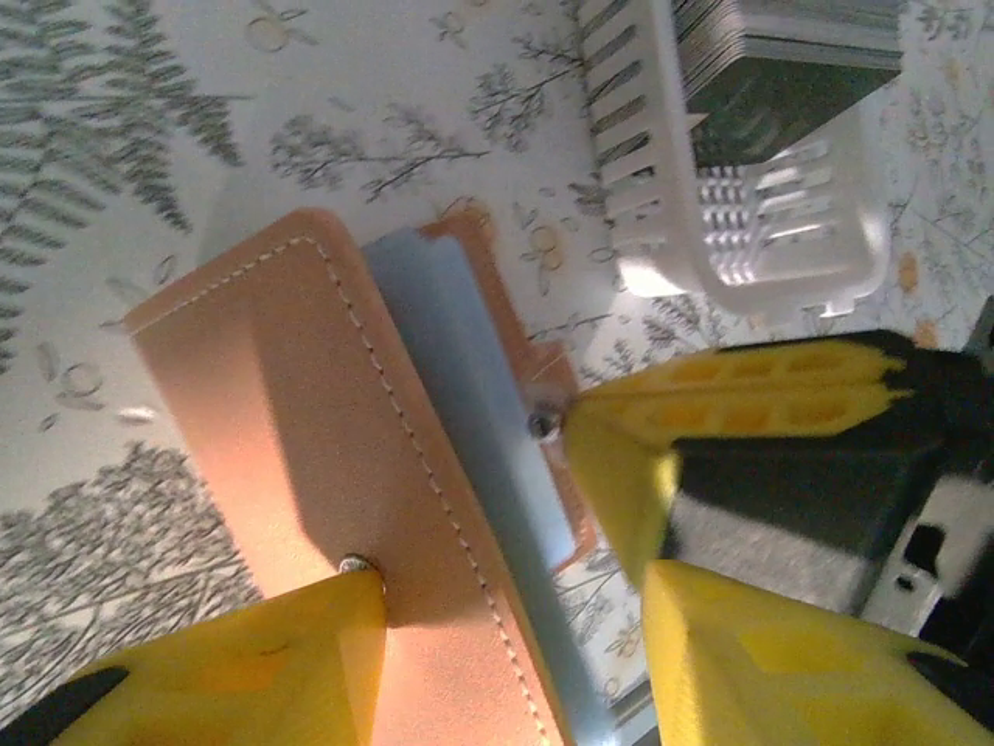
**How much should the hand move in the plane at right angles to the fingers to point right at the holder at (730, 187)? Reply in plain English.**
The move is 8.2 centimeters right and 3.7 centimeters up.

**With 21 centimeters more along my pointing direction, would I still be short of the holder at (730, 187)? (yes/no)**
No.

